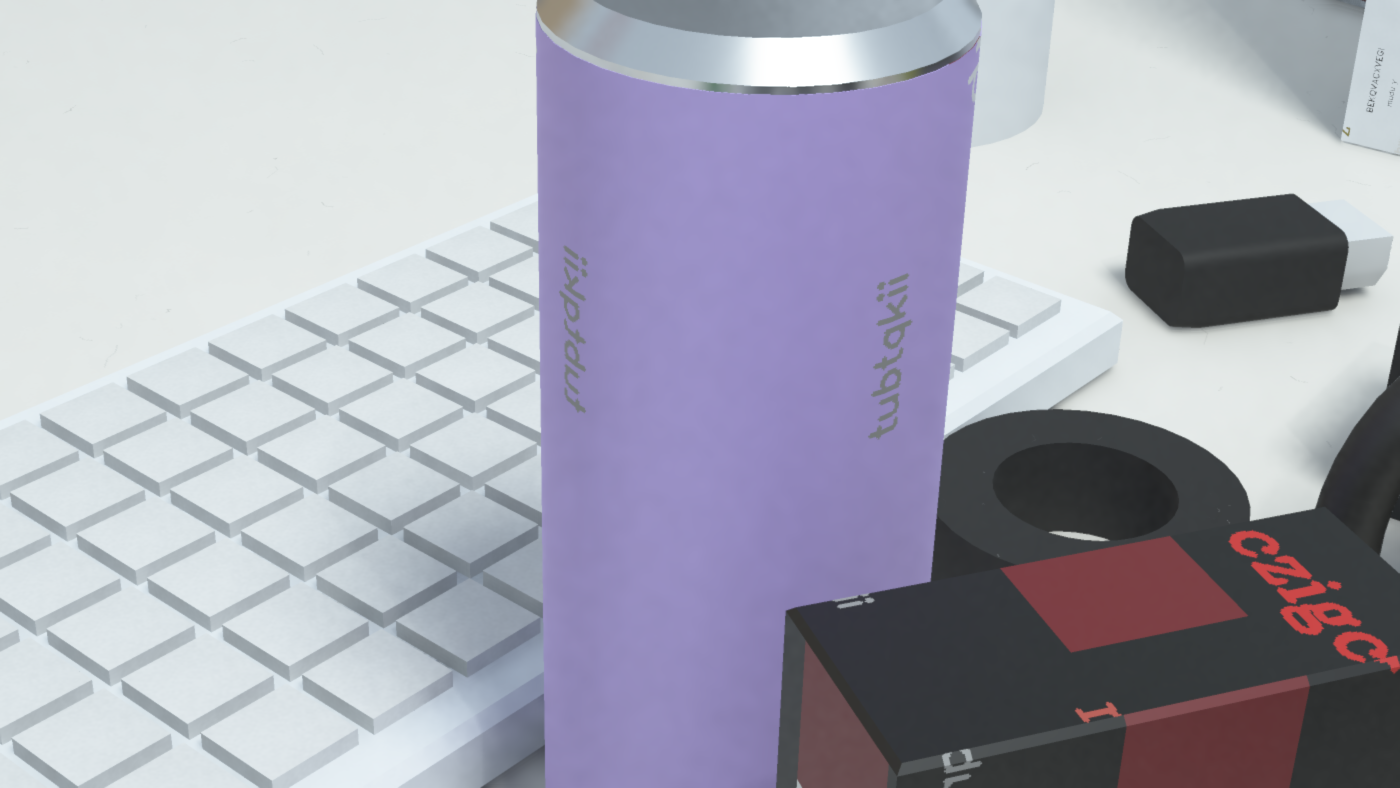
Operator: the camera and the plug at (1252,259) more than 800 mm apart? Reply YES or NO.
Robot: NO
Operator: Going by depth from the camera, is the surface at (530,181) the nearer one relative to the surface at (373,733)? Reply YES or NO.
Robot: NO
Operator: Looking at this photo, what's the depth of the surface at (877,34)? Answer in mm. No need to be exact. Leave out the unit.
Robot: 241
Operator: What's the 3D distance the surface at (1098,436) to the surface at (530,181)? Answer in mm. No need to be exact. Leave out the unit.
Robot: 189
Operator: How much further away from here is the surface at (1132,143) than the surface at (873,247)? Answer in mm. No need to be exact. Leave out the unit.
Robot: 312
